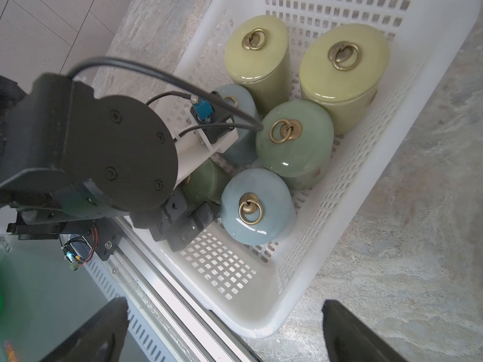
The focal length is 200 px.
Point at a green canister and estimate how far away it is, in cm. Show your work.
Pixel: (346, 59)
Endpoints: (303, 55), (377, 92)
Span in pixels = sqrt((377 - 303)^2 + (92 - 55)^2) = 83 px
Real span: about 8.1 cm
Distance = focal length * real span / span in pixels = 200 * 8.1 / 83 = 19.5 cm
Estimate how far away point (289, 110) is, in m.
0.221
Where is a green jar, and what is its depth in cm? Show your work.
Pixel: (295, 137)
Endpoints: (256, 138), (331, 149)
Span in pixels = sqrt((331 - 256)^2 + (149 - 138)^2) = 76 px
Real span: about 7.8 cm
Distance = focal length * real span / span in pixels = 200 * 7.8 / 76 = 20.5 cm
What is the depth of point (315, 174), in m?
0.233
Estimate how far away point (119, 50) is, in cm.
54.0
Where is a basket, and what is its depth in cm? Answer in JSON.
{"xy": [249, 283], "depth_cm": 26.0}
